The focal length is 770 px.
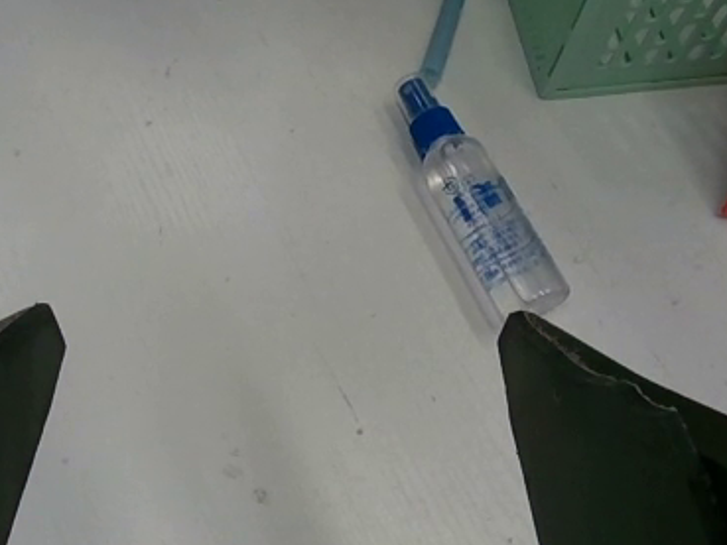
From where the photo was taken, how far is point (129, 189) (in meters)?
0.363

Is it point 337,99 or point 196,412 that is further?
point 337,99

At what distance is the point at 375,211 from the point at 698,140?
0.174m

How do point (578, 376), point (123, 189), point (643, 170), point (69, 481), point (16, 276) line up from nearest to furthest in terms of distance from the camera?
point (578, 376) → point (69, 481) → point (16, 276) → point (123, 189) → point (643, 170)

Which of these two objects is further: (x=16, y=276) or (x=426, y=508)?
(x=16, y=276)

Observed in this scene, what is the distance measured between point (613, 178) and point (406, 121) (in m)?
0.106

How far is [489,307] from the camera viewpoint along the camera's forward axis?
354 mm

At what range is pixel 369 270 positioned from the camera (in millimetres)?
357

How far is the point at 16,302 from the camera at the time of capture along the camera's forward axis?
33.5cm

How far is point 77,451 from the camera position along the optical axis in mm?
312

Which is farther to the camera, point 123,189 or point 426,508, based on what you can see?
point 123,189

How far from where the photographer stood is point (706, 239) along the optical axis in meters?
0.380

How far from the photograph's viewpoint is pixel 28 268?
13.48 inches

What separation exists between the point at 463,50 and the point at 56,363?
322 mm

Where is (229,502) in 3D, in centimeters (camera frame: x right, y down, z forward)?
(-5.4, 9.2, 30.9)

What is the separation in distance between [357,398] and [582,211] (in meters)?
0.145

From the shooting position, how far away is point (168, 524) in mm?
304

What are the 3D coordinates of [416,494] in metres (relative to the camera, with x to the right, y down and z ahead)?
(0.021, 0.090, 0.318)

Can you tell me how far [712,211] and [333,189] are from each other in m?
0.185

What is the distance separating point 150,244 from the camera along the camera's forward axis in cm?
35.3

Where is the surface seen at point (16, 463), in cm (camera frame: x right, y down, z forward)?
(-5.9, 3.2, 12.8)

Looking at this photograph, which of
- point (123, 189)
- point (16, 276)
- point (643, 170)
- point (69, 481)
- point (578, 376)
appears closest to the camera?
point (578, 376)

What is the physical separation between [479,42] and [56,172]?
0.761ft
